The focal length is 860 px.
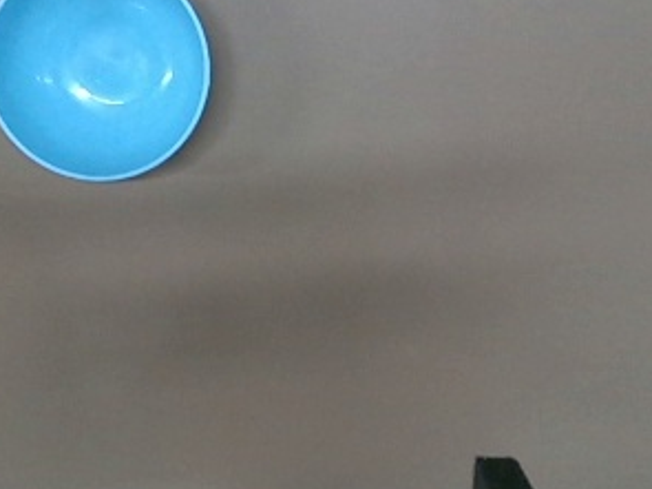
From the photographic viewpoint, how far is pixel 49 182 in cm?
56.2

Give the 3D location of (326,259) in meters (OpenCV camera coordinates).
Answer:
(-0.001, 0.009, 0.584)

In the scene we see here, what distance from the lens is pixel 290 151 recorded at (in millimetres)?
562

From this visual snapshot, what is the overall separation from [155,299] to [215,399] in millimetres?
83

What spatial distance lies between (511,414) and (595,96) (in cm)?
22.8

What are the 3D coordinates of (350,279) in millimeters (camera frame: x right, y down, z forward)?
(16, 23, 588)

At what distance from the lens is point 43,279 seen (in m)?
0.581

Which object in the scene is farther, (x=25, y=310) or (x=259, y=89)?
(x=25, y=310)

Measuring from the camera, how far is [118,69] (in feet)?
1.744

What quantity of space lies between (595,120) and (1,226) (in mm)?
401

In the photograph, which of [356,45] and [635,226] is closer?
[356,45]

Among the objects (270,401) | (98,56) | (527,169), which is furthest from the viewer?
(270,401)

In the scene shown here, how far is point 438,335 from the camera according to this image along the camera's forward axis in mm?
602

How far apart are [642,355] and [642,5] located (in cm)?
23.8

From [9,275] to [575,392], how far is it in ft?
1.308

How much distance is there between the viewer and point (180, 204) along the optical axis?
0.569 metres

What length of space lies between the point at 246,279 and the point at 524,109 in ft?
0.710

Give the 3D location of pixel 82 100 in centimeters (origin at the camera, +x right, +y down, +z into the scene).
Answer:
(-15.6, -9.2, 53.5)

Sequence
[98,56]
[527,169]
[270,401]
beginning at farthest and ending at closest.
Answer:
[270,401]
[527,169]
[98,56]

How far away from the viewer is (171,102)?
52.8 cm

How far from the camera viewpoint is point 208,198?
56.9 centimetres

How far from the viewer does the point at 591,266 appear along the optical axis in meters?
0.593
